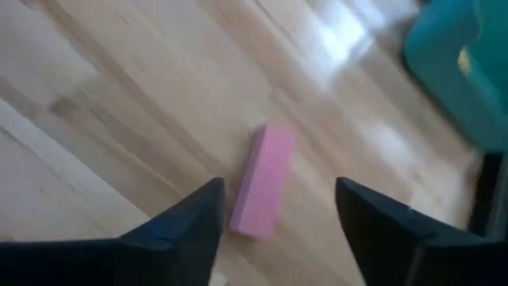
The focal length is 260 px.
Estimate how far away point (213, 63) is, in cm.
18.6
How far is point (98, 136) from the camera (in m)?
0.145
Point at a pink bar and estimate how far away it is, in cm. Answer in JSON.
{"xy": [255, 213], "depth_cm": 16.7}
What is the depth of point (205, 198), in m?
0.084
